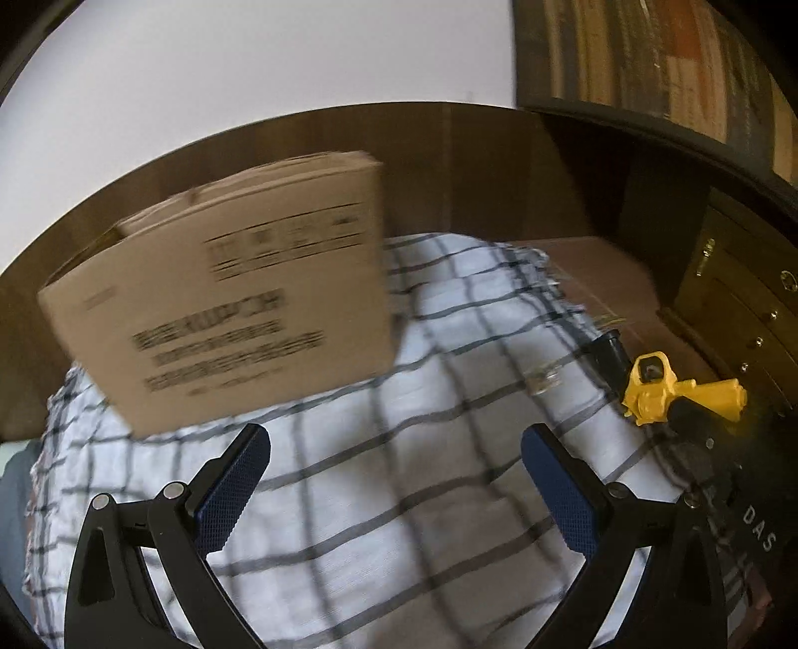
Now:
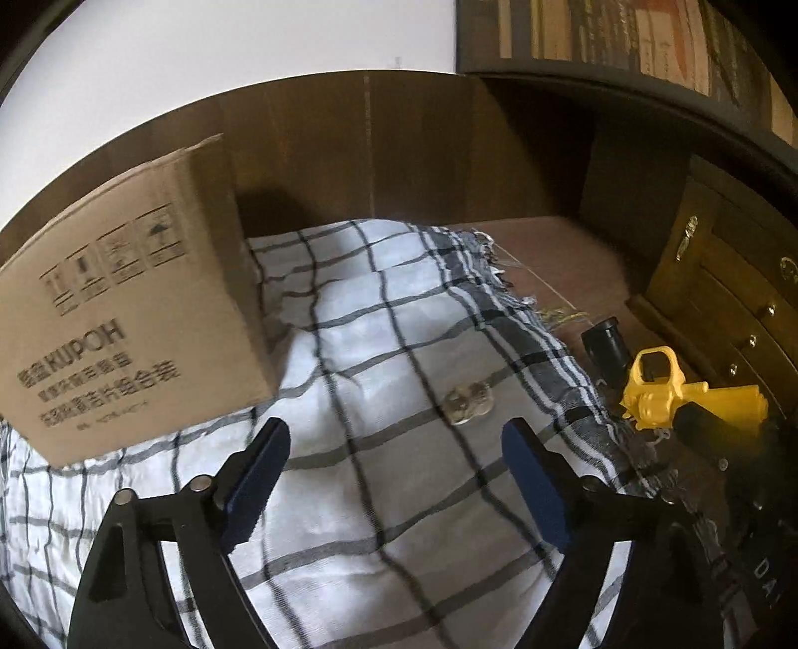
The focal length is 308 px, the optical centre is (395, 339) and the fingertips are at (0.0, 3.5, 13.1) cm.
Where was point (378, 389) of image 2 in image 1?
[477, 366]
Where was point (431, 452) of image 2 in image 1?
[521, 412]
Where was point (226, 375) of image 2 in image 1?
[362, 348]
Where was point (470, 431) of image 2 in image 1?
[547, 399]
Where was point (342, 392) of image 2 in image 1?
[454, 366]
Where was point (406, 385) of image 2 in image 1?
[497, 364]
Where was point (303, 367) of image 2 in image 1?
[417, 348]
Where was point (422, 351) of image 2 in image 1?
[506, 340]
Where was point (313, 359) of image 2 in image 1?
[426, 341]
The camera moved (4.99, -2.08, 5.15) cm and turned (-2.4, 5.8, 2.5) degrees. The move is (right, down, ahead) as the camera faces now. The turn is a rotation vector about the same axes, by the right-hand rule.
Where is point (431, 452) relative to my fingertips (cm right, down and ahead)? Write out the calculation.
Match in image 1: (521, 412)
Lens distortion: small
With the camera's turn undone = (521, 412) rotated by (2.4, -5.8, -2.5) degrees = (488, 392)
Shift in y = 392 - 452 = -60 px
Pixels from centre = 392 - 339 = 53 px
Depth = (focal length × move down - pixels from centre × move ahead) / shift = (308 × (-2.08) - 53 × 5.15) / (-60) = (-640.64 - 272.95) / (-60) = -913.59 / (-60) = 15.2 cm
Right of the camera ≈ 1.8 cm
Down from the camera ≈ 5.9 cm
From the fingertips = (right, down, depth) - fingertips = (1.8, 5.9, 15.2) - (0.0, 3.5, 13.1) = (1.8, 2.4, 2.1) cm
Is that point where the fingertips would close? no
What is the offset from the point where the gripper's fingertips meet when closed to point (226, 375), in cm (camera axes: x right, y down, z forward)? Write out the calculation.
Match in image 1: (362, 348)
Lens distortion: too large to triangulate
Depth by eye ≈ 15.0 cm
Right of the camera ≈ -9.3 cm
Down from the camera ≈ 2.0 cm
From the fingertips = (right, down, depth) - fingertips = (-9.3, 2.0, 15.0) - (0.0, 3.5, 13.1) = (-9.3, -1.5, 1.9) cm
Is that point where the fingertips would close? no
